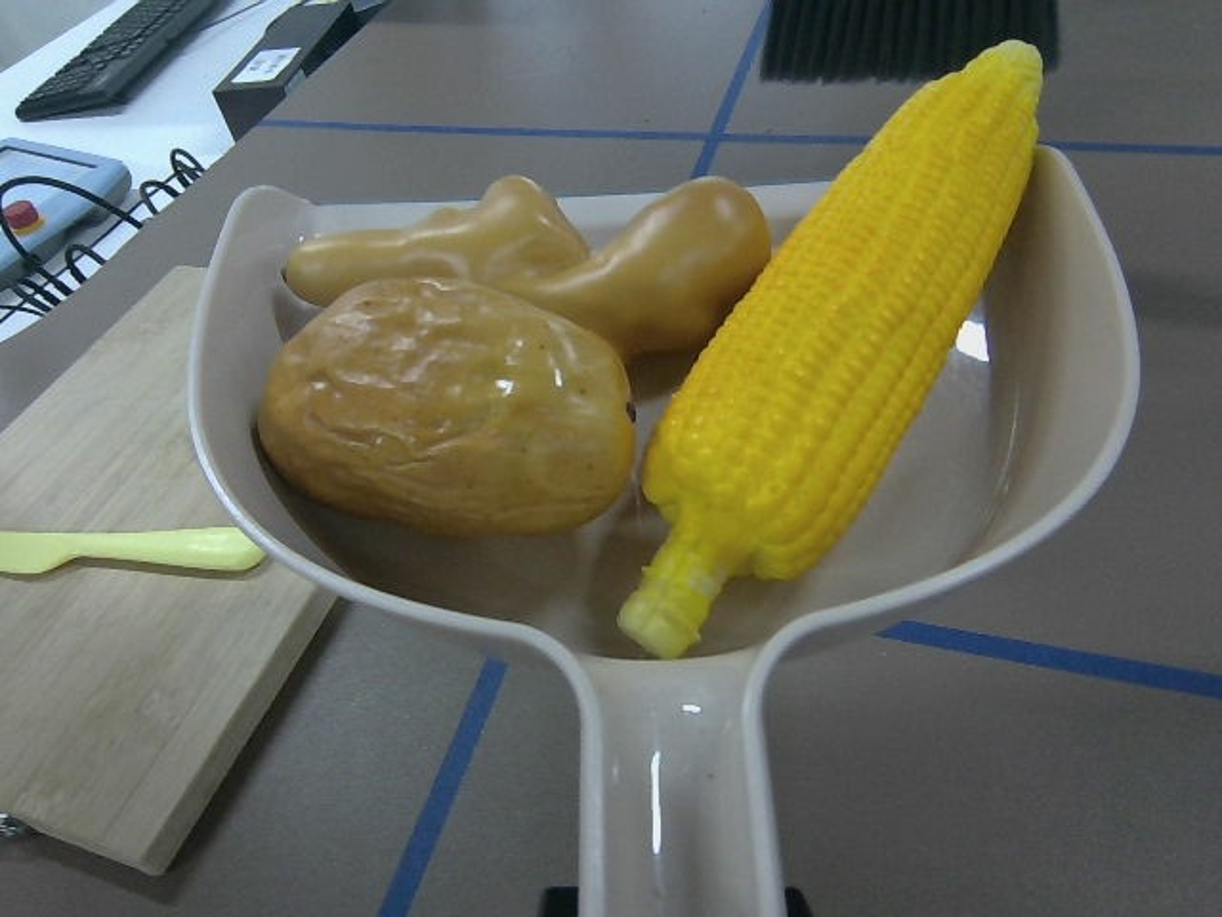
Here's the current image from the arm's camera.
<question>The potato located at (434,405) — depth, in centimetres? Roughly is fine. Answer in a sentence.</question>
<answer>The camera is separated from the potato located at (434,405) by 17 cm.</answer>
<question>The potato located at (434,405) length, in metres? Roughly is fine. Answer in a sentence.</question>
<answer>The true length of the potato located at (434,405), not its pixel size, is 0.08 m.</answer>
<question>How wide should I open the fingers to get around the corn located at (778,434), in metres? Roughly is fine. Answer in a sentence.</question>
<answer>The real width of the corn located at (778,434) is roughly 0.04 m.</answer>
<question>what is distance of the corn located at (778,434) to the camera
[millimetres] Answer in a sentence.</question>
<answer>Relative to the camera, the corn located at (778,434) sits at a depth of 167 mm.</answer>
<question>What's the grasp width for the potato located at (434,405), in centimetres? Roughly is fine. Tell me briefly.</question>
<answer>For the potato located at (434,405), the width is 5 cm.</answer>
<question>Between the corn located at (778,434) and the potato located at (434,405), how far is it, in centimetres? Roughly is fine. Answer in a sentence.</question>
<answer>The Euclidean distance from the potato located at (434,405) to the corn located at (778,434) measures 7 cm.</answer>
